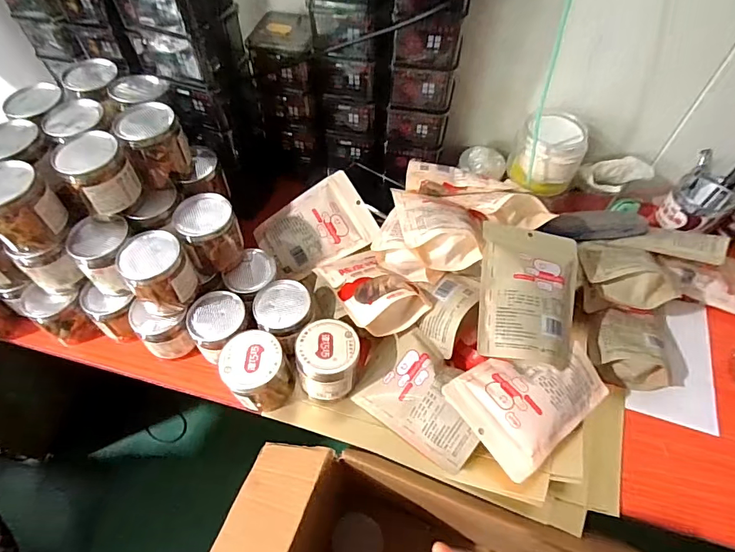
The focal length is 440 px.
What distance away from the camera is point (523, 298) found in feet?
1.877

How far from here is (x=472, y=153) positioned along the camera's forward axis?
755 millimetres

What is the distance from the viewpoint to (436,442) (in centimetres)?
56.7

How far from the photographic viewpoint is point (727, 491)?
0.574 metres

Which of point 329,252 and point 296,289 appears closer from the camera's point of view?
point 296,289

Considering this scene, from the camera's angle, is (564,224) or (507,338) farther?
(564,224)

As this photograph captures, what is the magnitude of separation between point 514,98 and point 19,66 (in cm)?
107.5

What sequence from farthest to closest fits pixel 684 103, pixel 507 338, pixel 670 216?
pixel 670 216 > pixel 684 103 > pixel 507 338

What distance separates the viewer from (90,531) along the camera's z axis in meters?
1.110

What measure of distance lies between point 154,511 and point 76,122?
105.7 cm

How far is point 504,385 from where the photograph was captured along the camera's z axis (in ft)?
1.873

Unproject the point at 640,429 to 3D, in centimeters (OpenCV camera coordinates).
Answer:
(36.1, 20.4, 61.0)

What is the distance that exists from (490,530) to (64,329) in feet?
2.125

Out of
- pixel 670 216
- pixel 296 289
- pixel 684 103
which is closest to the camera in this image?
pixel 296 289

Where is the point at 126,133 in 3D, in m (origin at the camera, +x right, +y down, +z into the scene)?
(-0.314, -0.186, 0.560)

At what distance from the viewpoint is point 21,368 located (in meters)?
1.084

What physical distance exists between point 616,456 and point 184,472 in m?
1.098

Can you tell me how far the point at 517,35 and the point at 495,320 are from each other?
42.3cm

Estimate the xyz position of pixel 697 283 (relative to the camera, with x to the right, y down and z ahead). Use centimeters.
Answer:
(50.3, 1.1, 70.6)

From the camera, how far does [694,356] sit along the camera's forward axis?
67.7 cm

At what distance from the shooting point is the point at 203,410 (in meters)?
1.299

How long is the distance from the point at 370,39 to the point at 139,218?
15.96 inches

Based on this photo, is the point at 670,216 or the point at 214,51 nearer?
the point at 214,51
